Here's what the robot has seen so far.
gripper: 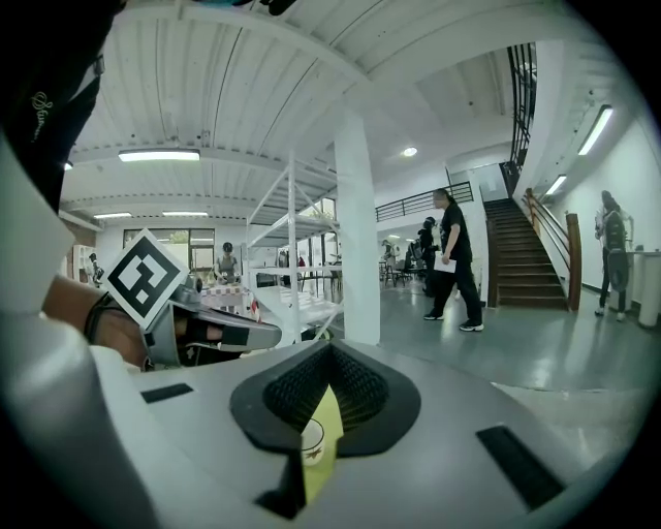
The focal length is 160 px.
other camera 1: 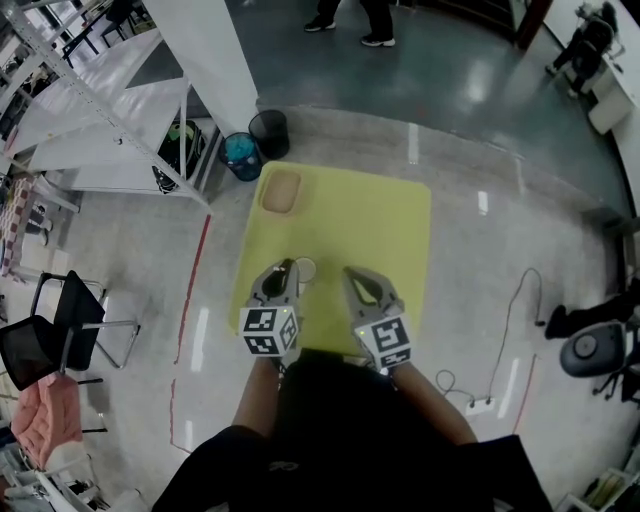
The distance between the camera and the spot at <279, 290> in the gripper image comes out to 2.6 m.
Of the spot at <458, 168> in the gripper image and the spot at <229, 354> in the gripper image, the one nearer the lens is the spot at <229, 354> in the gripper image.
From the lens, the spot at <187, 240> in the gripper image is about 4.3 m away.
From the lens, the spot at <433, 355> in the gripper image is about 1.1 m away.
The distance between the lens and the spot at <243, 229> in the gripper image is 5.3 m.
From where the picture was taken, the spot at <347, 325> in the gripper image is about 1.3 m away.
